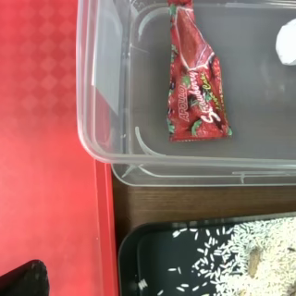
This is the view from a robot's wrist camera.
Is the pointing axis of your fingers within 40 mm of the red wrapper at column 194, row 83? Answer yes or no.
yes
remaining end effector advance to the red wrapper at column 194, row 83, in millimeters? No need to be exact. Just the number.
202
